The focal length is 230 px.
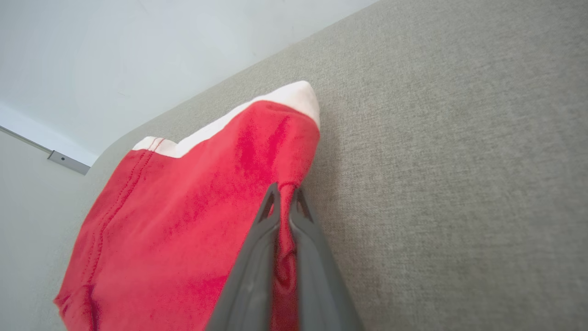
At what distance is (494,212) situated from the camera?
0.084 metres

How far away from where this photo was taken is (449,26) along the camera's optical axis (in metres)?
0.136

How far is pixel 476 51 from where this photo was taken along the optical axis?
4.70 inches

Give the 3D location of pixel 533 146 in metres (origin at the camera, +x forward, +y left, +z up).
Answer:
(0.088, -0.100, 0.008)

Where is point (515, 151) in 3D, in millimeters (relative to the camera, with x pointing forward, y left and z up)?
(90, -94, 6)

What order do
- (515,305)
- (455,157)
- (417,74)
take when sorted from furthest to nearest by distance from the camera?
(417,74) → (455,157) → (515,305)

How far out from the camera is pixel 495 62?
111 mm

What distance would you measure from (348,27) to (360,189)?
5.78 inches

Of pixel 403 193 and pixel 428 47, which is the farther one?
pixel 428 47

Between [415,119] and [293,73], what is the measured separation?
4.34 inches

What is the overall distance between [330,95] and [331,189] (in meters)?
0.067

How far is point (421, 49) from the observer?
137 millimetres

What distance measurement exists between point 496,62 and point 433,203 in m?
0.086

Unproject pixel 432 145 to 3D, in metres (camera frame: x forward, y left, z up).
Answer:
(0.106, -0.066, 0.010)

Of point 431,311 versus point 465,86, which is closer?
point 431,311

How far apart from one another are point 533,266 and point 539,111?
6.7 centimetres

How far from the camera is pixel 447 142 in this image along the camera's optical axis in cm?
10.3

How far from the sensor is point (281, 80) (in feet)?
0.627

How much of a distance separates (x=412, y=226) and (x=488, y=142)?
0.051 m

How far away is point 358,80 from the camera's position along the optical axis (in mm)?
145

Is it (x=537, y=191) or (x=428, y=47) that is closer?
(x=537, y=191)

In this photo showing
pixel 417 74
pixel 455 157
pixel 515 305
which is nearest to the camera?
pixel 515 305

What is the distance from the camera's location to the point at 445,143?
4.08 inches
